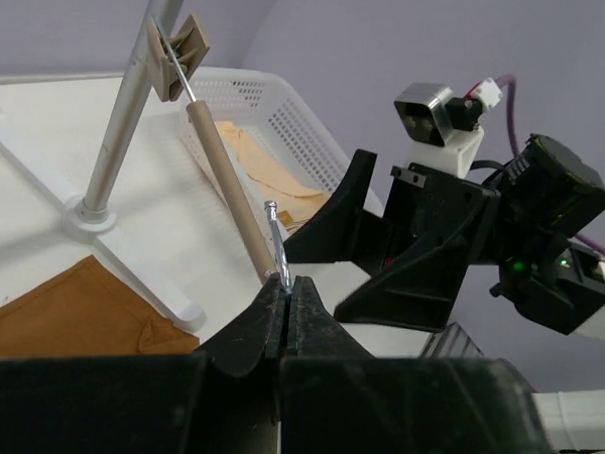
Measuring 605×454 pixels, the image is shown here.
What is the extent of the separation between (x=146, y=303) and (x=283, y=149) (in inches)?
17.11

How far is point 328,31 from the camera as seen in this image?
770 millimetres

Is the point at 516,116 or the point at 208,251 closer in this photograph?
the point at 208,251

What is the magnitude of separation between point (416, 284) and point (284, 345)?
0.604 feet

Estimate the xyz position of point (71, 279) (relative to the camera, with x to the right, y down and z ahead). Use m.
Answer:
(-0.257, 0.059, 0.437)

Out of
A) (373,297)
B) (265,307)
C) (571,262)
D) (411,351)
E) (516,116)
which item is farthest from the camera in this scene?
(411,351)

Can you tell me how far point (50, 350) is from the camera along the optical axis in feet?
1.272

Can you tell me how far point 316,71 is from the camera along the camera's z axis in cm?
81.1

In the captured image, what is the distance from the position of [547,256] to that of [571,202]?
0.054 m

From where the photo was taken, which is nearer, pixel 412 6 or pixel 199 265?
pixel 199 265

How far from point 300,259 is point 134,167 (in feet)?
1.210

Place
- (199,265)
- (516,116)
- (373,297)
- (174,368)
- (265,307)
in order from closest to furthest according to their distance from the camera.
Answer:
(174,368)
(265,307)
(373,297)
(199,265)
(516,116)

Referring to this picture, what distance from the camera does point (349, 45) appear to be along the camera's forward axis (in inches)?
29.77

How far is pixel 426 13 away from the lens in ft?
2.184

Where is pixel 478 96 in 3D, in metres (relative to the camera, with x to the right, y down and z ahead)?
(0.120, -0.089, 0.269)

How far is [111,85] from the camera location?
0.646 m

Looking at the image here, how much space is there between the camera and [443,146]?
29.3cm

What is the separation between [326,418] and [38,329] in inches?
18.03

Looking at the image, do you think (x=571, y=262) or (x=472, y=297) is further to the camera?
(x=472, y=297)

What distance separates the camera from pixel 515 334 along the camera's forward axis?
2.489 feet

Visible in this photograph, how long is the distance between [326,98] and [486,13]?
321mm

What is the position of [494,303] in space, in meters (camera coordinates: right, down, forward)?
(0.377, 0.149, 0.761)

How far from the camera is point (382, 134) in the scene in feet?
2.545
